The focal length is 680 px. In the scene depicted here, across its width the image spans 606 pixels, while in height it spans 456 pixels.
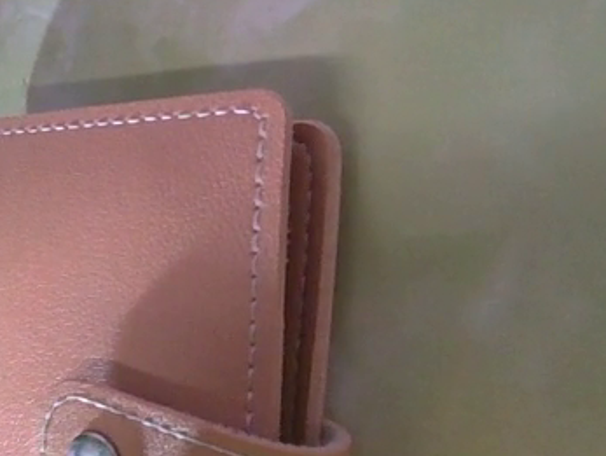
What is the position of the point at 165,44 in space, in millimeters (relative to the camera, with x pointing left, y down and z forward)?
(23, -30, 112)

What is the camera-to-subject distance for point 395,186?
93mm

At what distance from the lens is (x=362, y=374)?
0.10 metres

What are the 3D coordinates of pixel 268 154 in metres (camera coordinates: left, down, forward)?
(0.005, -0.009, 0.088)

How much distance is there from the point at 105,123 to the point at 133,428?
0.147 feet

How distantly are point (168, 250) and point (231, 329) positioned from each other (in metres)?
0.01

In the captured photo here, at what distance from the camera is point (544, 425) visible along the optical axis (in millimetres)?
85

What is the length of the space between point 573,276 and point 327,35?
4.6 cm

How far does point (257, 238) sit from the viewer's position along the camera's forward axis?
3.44 inches

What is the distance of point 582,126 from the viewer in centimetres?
8.2

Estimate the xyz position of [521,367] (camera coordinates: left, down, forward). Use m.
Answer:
(-0.027, 0.017, 0.086)

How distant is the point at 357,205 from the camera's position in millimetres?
96

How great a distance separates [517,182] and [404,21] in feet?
0.09

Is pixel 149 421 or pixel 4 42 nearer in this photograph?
pixel 149 421

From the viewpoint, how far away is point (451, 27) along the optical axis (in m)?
0.09

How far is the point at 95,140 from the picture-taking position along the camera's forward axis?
0.330ft

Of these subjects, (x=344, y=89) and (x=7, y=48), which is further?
(x=7, y=48)

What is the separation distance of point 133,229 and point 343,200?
0.03m

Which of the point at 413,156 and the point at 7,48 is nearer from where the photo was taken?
the point at 413,156

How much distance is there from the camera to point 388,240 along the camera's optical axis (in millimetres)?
94

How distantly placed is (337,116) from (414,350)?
3.4cm
